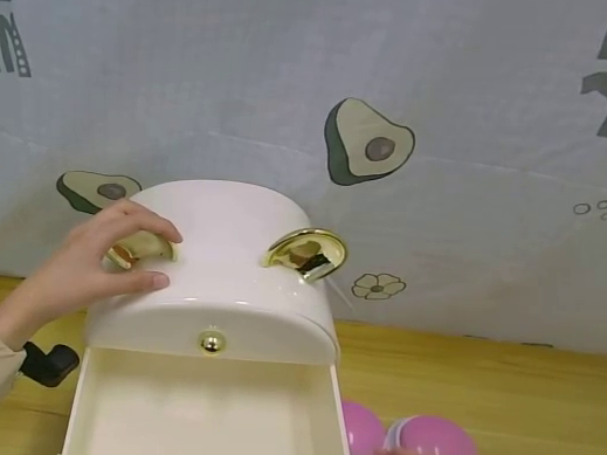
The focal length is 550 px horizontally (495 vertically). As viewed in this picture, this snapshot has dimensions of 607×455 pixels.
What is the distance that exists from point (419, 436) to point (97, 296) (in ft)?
1.272

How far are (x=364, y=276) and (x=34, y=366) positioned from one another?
1.341 feet

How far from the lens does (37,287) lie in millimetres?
364

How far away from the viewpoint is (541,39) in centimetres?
49.5

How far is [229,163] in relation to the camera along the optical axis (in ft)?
1.822

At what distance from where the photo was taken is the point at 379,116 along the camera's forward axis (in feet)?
1.691

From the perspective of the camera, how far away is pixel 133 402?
47.7cm

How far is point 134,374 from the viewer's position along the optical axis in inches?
19.75

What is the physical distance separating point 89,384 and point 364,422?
0.294 m

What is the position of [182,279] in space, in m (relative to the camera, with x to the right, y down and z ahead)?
(-0.109, 0.053, 0.500)

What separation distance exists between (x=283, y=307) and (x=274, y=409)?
0.129 metres

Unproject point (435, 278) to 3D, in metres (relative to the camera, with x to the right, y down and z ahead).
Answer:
(0.142, 0.064, 0.679)

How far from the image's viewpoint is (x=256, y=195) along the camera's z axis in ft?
1.795

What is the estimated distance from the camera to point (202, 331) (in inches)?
17.33

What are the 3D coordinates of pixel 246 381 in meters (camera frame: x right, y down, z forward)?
(-0.052, 0.166, 0.530)

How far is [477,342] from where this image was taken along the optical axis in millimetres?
763
